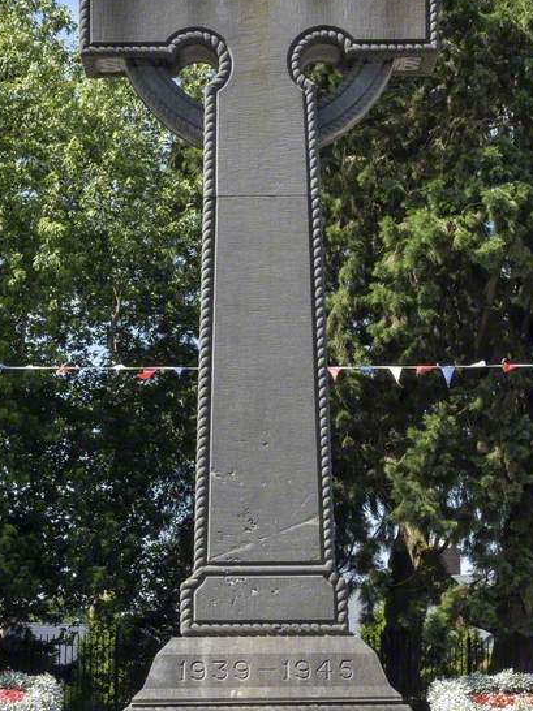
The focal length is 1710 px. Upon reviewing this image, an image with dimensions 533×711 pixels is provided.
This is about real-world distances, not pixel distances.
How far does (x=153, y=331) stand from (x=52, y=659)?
22.2 ft

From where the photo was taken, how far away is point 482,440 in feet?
93.3

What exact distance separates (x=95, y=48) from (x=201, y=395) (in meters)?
1.67

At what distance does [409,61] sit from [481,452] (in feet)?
69.1

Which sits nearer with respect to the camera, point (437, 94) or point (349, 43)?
point (349, 43)

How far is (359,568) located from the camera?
3041cm

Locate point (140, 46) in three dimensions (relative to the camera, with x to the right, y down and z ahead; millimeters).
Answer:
(-567, -1387, 7725)

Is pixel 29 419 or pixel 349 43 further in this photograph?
pixel 29 419

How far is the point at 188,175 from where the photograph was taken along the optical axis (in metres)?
33.9

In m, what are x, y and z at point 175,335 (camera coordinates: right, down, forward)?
(-1.80, -0.40, 33.77)

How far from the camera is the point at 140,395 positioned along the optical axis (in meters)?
33.4

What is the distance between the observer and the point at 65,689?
105 feet

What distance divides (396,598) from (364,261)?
5950mm

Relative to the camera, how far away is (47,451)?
108 ft

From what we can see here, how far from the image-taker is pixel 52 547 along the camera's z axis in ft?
105

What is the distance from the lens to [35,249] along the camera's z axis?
3052 centimetres

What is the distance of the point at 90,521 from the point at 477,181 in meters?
9.69

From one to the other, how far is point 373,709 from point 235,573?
82 centimetres

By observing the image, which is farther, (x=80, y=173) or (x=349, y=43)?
(x=80, y=173)

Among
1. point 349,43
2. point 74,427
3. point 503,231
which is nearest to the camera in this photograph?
point 349,43

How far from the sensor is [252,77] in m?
7.64

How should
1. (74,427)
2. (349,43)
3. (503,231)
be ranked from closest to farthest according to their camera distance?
(349,43) < (503,231) < (74,427)

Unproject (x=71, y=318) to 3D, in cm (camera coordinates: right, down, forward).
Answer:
(-369, -70, 3232)
